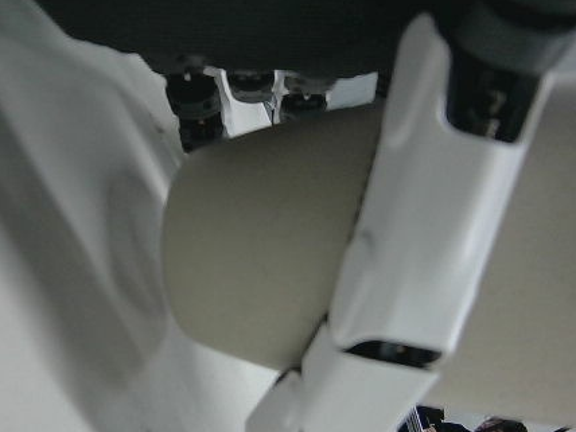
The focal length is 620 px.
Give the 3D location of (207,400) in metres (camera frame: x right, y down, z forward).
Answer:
(-0.023, 0.053, 0.177)

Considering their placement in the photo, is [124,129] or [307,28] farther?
[124,129]

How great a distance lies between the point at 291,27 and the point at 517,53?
0.032 meters

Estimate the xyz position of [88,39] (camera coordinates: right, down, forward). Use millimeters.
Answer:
(-31, -28, 95)

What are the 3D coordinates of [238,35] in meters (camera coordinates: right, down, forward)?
(-0.007, -0.027, 0.093)

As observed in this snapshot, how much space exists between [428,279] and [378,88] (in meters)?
0.051

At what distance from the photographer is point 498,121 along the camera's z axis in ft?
0.250

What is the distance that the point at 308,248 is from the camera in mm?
107

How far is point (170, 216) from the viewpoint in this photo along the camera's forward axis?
12.3 cm

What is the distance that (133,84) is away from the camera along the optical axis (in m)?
0.208

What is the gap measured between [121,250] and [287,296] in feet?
0.199

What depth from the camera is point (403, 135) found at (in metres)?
0.081

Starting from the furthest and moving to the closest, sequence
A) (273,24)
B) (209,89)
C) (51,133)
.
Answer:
(209,89) → (51,133) → (273,24)

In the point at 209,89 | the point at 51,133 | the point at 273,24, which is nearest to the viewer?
the point at 273,24

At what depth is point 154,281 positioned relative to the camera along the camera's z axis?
16.8cm

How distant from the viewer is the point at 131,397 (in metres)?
0.133

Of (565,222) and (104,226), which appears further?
(104,226)

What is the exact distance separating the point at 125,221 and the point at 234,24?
0.085 meters

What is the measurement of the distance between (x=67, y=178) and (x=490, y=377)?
96 mm

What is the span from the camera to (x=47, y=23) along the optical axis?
6.16 inches

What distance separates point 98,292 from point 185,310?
2.4 cm

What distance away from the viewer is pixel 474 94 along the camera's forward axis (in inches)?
2.96
